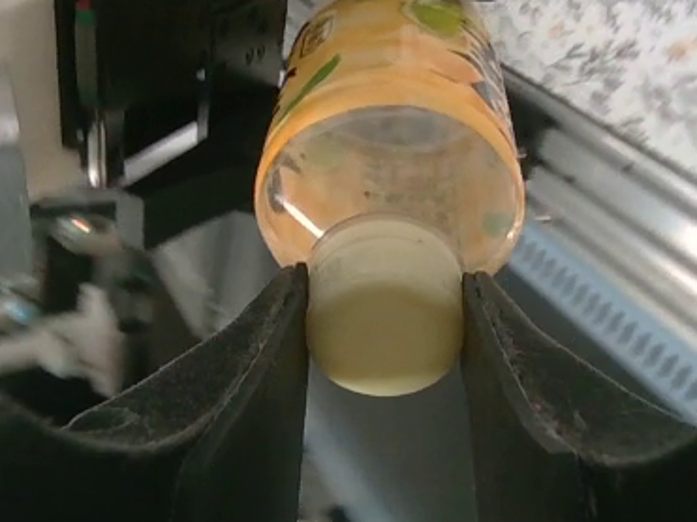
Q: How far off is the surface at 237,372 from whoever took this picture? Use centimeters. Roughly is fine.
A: 9 centimeters from the camera.
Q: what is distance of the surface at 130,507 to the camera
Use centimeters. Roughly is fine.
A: Its depth is about 5 centimeters.
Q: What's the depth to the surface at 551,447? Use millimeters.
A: Approximately 66 millimeters.
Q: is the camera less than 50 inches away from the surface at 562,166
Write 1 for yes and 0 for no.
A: 1
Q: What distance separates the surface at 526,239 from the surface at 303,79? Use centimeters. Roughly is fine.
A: Around 40 centimeters.
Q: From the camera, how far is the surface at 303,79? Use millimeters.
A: 185 millimeters, roughly.
